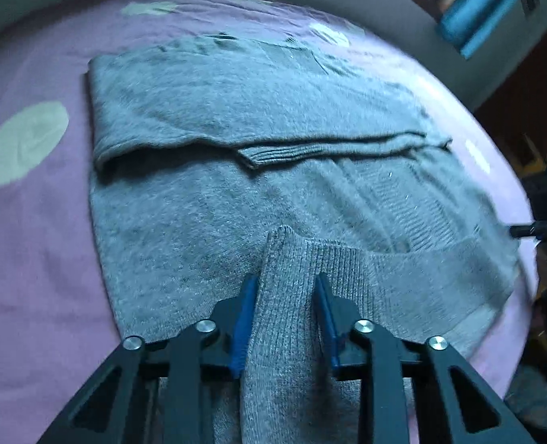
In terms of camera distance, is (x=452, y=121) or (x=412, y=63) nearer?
(x=452, y=121)

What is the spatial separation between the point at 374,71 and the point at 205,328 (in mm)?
503

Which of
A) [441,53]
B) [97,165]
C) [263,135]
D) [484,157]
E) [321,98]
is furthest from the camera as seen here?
[441,53]

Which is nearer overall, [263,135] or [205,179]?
[205,179]

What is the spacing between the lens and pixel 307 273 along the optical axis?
12.5 centimetres

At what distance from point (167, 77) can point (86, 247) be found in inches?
6.03

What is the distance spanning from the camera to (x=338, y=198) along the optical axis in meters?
0.171

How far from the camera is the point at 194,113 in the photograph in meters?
0.162

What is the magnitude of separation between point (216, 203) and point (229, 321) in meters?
0.073

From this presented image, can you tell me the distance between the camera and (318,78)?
0.849 feet

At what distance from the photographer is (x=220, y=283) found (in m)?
0.117

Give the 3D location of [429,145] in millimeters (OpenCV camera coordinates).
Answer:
(215, -108, 289)

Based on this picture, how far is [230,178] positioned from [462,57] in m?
1.754

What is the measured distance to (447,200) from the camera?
22.8 cm

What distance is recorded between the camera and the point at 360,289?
0.130 meters

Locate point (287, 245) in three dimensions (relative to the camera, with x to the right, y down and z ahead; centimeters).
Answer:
(0.7, 1.2, 13.1)

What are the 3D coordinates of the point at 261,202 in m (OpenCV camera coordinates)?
(-0.007, -0.012, 0.146)

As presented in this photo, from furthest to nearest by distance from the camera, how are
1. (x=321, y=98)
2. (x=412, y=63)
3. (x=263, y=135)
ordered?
(x=412, y=63)
(x=321, y=98)
(x=263, y=135)

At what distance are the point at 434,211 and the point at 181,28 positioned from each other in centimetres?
37.0

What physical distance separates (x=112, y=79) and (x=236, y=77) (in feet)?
0.376

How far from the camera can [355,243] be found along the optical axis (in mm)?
155

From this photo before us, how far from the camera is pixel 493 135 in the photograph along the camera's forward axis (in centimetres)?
144.6

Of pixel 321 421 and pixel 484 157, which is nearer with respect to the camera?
pixel 321 421
